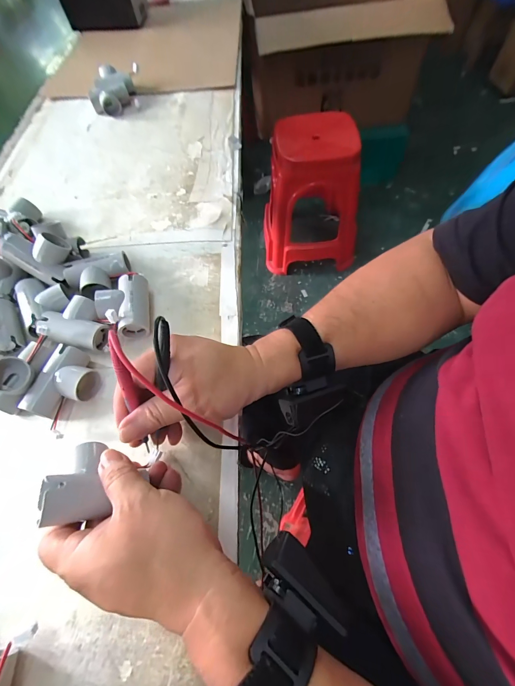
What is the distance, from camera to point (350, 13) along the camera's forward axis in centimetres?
99.8

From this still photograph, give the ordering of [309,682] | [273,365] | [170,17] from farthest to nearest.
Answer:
[170,17], [273,365], [309,682]

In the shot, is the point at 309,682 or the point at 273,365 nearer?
the point at 309,682

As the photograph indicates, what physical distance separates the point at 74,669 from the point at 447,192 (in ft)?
6.76

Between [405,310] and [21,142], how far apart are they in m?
0.74

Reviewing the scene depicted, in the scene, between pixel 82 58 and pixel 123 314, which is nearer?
pixel 123 314

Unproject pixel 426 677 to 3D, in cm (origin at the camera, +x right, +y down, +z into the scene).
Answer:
(11.9, 23.6, 22.1)

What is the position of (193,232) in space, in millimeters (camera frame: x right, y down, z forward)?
(-92, -158, 447)

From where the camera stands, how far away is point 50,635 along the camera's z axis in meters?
0.24

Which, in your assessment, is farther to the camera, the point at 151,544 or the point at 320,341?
the point at 320,341

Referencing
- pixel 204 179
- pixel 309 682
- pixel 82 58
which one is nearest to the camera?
pixel 309 682

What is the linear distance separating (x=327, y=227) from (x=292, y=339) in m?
1.43

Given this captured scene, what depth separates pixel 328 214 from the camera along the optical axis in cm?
148.7

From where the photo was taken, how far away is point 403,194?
155.5 cm

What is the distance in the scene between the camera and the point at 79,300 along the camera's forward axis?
36.3 cm

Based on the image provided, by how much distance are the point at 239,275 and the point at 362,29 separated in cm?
119.9

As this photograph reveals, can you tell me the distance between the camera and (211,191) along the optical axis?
1.618 feet

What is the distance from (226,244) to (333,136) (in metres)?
0.84

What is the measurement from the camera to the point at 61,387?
319mm

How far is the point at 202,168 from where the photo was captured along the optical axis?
52.6 cm

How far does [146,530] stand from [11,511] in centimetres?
19.2

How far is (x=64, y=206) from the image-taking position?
495mm

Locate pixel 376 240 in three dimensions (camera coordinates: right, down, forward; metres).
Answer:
(0.562, -0.481, 1.478)
